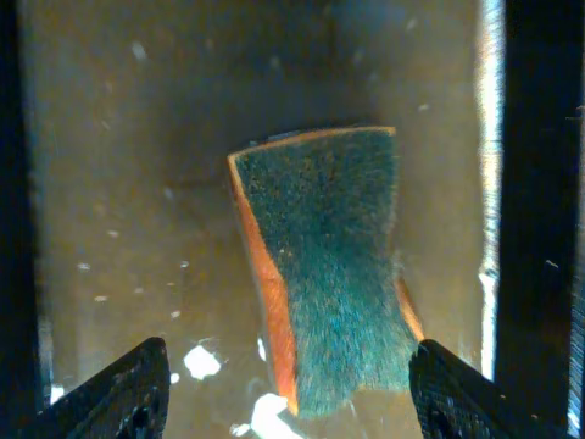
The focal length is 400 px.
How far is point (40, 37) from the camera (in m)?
0.135
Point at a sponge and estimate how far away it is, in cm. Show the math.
Position in the image: (313, 181)
Opposite edges: (308, 131), (350, 396)
Size in the image = √((350 - 308)² + (396 - 131)²) = 268 px
Actual size ≈ 8.3 cm
Distance = focal length × actual size / size in the image = 400 × 8.3 / 268 = 12.4 cm
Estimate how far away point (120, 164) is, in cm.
14.1
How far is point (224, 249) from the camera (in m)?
0.148
